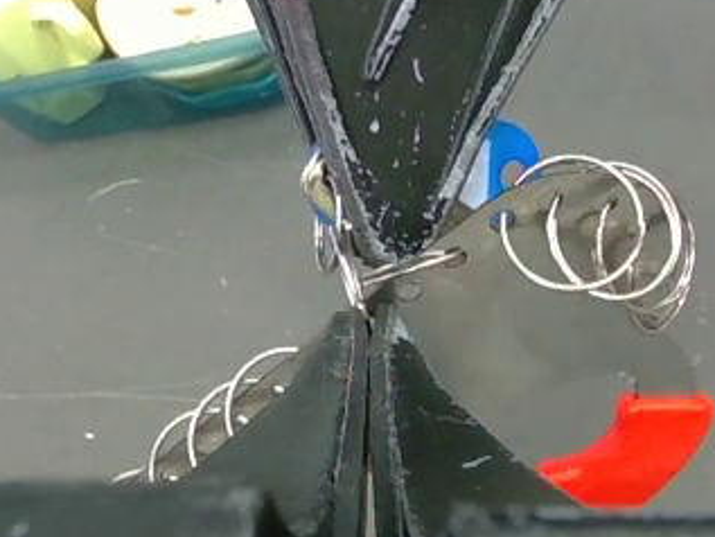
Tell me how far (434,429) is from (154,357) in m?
0.437

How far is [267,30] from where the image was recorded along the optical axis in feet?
0.523

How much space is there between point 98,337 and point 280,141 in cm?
16.6

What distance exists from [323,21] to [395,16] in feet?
0.040

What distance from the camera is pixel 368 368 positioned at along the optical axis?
0.116 meters

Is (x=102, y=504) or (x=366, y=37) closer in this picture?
(x=102, y=504)

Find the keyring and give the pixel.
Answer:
(350, 269)

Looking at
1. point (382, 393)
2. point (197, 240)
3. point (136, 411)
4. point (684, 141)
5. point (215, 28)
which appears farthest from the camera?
point (215, 28)

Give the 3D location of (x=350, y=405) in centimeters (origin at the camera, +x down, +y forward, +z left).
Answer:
(1.6, 10.2, 0.1)

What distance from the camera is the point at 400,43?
150 millimetres

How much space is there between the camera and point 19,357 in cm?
55.1

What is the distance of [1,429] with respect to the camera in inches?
20.74

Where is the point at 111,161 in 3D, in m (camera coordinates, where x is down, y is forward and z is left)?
(-0.076, 0.618, 0.173)

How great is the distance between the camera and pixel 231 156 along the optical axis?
57.3 cm

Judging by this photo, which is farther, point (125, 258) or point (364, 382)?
point (125, 258)

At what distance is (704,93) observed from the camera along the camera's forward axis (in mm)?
464

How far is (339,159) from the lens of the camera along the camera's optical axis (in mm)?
153

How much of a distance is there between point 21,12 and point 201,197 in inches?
6.60
